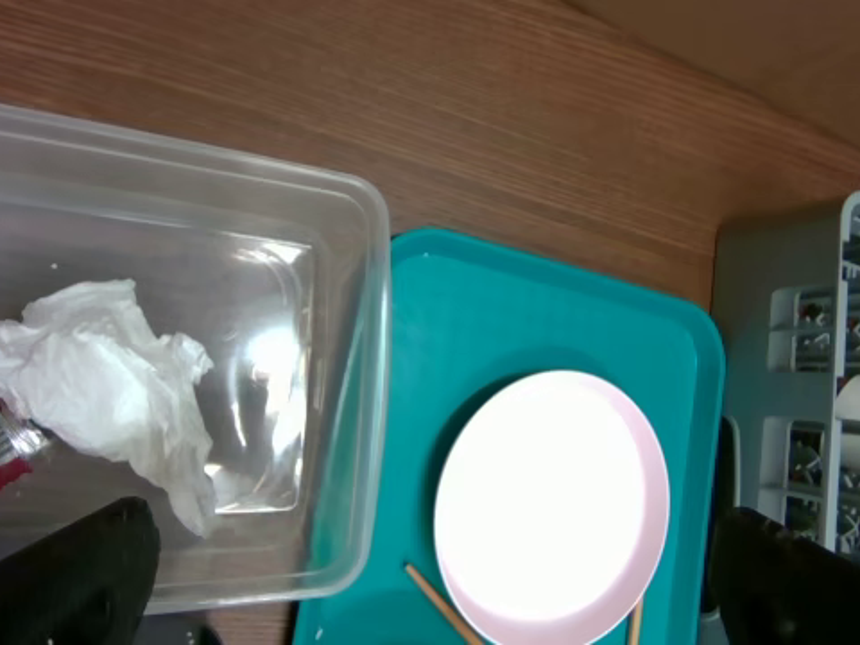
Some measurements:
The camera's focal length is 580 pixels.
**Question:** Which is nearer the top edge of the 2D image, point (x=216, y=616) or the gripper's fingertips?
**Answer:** The gripper's fingertips are nearer the top of the 2D image than point (x=216, y=616).

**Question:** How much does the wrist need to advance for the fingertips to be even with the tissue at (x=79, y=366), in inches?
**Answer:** 6 in.

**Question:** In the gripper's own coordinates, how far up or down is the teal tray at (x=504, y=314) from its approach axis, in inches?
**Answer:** The up/down offset of the teal tray at (x=504, y=314) from the tool axis, in the gripper's own frame, is 4 in down.

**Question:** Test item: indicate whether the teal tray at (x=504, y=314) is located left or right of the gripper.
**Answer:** That's right.

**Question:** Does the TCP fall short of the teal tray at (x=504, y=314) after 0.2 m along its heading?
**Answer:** yes

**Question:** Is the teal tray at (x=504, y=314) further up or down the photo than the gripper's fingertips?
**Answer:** The teal tray at (x=504, y=314) is further up in the photo.

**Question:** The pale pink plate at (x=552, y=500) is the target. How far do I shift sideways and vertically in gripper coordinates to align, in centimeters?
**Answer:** In the gripper's own frame, pointing the fingers straight at the pale pink plate at (x=552, y=500) calls for a shift of 8 cm right and 22 cm down.

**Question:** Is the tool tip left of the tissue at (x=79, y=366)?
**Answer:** no

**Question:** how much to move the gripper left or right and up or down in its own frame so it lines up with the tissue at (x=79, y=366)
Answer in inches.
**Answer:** Aligning the claw with the tissue at (x=79, y=366) in the end effector's frame takes 6 in left and 2 in down.

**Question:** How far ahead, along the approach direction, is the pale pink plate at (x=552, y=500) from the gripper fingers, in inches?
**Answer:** Roughly 10 in ahead of the tips.

